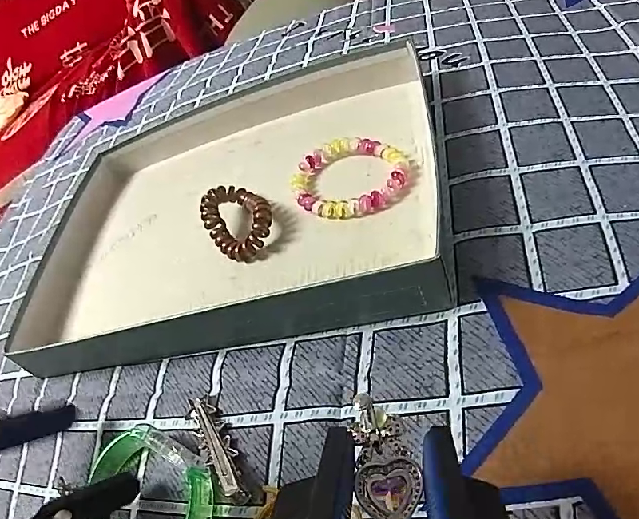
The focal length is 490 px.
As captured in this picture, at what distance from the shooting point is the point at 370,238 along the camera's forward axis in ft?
0.836

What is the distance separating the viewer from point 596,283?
19.0cm

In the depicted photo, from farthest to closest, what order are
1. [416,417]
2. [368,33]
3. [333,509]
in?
[368,33], [416,417], [333,509]

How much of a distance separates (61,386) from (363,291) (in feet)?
0.725

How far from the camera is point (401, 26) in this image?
0.422 m

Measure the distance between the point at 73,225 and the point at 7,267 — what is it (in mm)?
151

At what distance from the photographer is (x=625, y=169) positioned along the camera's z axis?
22.4 cm

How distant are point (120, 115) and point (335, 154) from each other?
0.400m

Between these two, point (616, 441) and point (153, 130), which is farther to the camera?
point (153, 130)

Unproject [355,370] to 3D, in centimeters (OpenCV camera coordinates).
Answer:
(1.5, 4.8, 21.0)

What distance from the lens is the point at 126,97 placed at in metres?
0.614

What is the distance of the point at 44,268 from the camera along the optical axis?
1.099 ft

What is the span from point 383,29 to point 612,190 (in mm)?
293

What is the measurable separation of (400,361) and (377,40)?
326mm

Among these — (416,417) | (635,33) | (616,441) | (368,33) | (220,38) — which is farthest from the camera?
(220,38)

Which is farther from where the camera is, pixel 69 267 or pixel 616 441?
pixel 69 267

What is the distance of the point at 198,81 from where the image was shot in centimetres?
51.3

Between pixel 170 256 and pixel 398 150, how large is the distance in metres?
0.159

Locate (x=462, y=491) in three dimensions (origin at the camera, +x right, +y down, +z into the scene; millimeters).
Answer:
(27, 44, 83)

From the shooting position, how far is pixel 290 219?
289 millimetres

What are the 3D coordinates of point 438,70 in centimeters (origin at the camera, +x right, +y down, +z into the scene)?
(8.6, -14.5, 34.6)

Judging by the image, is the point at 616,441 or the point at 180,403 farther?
the point at 180,403

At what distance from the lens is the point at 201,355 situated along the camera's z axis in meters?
0.252
